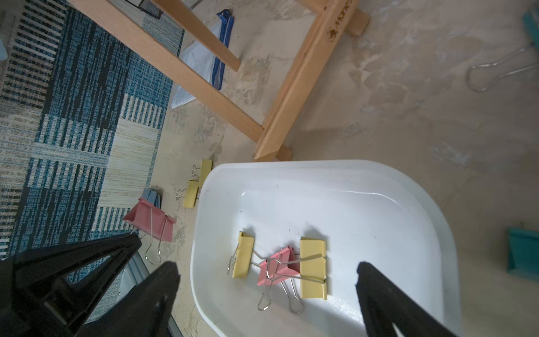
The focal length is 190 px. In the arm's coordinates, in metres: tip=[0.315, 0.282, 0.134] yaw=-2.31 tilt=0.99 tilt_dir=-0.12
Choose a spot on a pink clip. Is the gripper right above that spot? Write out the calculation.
Pink clip: at (137, 216)
Spot straight below the gripper: (349, 252)
Offset right in the image: about -0.158 m
Offset up in the image: about 0.029 m
Image right, in the arm's axes = (cos(yaw), sin(yaw)) = (cos(-2.31), sin(-2.31)) = (-0.674, -0.739)
Image up, in the arm's axes = (-sin(yaw), cos(yaw)) = (0.739, -0.674)
Move = offset right * image right + offset up * image up = -0.158 * (-0.674, -0.739) + 0.029 * (0.739, -0.674) = (0.128, 0.097) m
Goal = tip + move = (0.315, 0.282) + (0.128, 0.097) = (0.443, 0.379) m
Distance to move = sqrt(0.128^2 + 0.097^2) = 0.161 m
Lined up (within 0.02 m)? 0.161 >= 0.02, so no
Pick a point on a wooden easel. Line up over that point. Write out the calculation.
Wooden easel: at (339, 18)
Spot straight below the gripper: (349, 252)
Offset right in the image: about 0.034 m (measured in the arm's xy plane; from this camera angle, the point appears left of the landing spot)
Offset up in the image: about 0.189 m
Image right, in the arm's axes = (cos(yaw), sin(yaw)) = (cos(-2.31), sin(-2.31)) = (-0.674, -0.739)
Image up, in the arm's axes = (-sin(yaw), cos(yaw)) = (0.739, -0.674)
Move = offset right * image right + offset up * image up = 0.034 * (-0.674, -0.739) + 0.189 * (0.739, -0.674) = (0.117, -0.153) m
Goal = tip + move = (0.315, 0.282) + (0.117, -0.153) = (0.432, 0.129) m
Distance to move = sqrt(0.117^2 + (-0.153)^2) = 0.193 m
Already lined up (within 0.02 m)? 0.193 >= 0.02, so no
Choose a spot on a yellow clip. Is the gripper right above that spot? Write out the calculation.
Yellow clip: at (311, 247)
Spot straight below the gripper: (349, 252)
Offset right in the image: about -0.033 m
Offset up in the image: about 0.004 m
Image right, in the arm's axes = (cos(yaw), sin(yaw)) = (cos(-2.31), sin(-2.31)) = (-0.674, -0.739)
Image up, in the arm's axes = (-sin(yaw), cos(yaw)) = (0.739, -0.674)
Move = offset right * image right + offset up * image up = -0.033 * (-0.674, -0.739) + 0.004 * (0.739, -0.674) = (0.025, 0.022) m
Goal = tip + move = (0.315, 0.282) + (0.025, 0.022) = (0.340, 0.304) m
Distance to move = sqrt(0.025^2 + 0.022^2) = 0.033 m
Lined up (within 0.02 m)? 0.033 >= 0.02, so no
